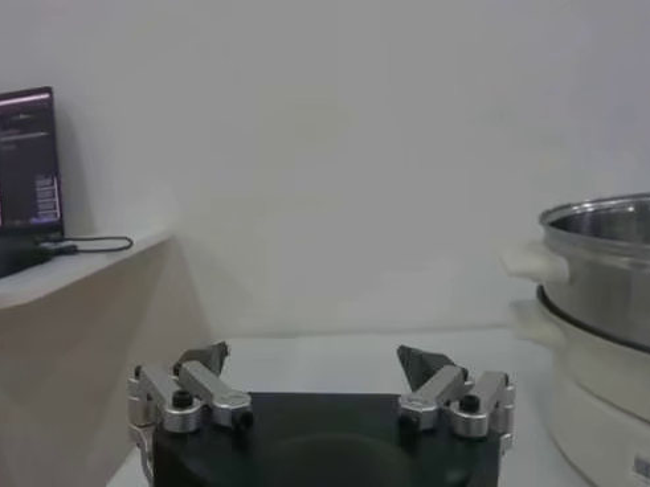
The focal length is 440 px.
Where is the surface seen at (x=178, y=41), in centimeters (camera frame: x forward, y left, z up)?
(67.8, 23.5, 32.1)

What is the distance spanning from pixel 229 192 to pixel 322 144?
6.70 inches

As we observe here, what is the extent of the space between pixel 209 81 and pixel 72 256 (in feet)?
1.117

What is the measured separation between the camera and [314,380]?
1.975 feet

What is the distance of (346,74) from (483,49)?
202 millimetres

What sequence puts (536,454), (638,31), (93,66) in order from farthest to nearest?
(93,66) > (638,31) > (536,454)

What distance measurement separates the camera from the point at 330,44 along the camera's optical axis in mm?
662

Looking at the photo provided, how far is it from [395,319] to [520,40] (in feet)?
1.501

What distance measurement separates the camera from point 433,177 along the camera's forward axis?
0.684 metres

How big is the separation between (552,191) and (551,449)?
38.4cm

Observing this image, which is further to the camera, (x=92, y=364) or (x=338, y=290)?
(x=92, y=364)

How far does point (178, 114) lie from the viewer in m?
0.696

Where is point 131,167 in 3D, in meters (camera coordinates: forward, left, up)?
(0.716, 0.328, 0.129)

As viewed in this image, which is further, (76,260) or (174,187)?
(174,187)

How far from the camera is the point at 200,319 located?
0.755 metres

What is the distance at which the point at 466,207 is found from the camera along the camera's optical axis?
68.8 cm

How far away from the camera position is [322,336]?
0.733 metres

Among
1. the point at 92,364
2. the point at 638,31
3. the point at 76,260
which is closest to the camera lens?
the point at 76,260

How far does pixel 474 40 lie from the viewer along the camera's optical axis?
647 millimetres

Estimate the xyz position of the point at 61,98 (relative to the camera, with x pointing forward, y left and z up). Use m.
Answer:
(0.706, 0.446, 0.245)

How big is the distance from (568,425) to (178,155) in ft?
2.081

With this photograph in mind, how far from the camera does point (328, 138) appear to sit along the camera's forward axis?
0.686m
